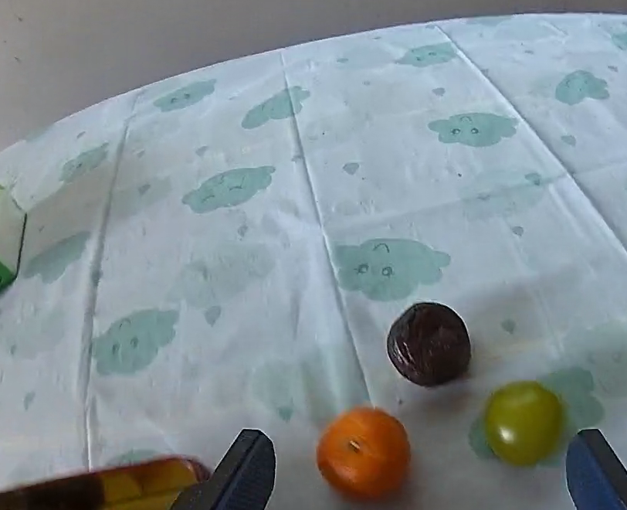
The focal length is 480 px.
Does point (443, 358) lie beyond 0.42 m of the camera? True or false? False
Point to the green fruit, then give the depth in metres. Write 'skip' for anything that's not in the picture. (523, 422), 0.166 m
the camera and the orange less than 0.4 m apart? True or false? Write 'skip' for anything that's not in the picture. True
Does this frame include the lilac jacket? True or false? False
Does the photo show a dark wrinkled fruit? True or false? True
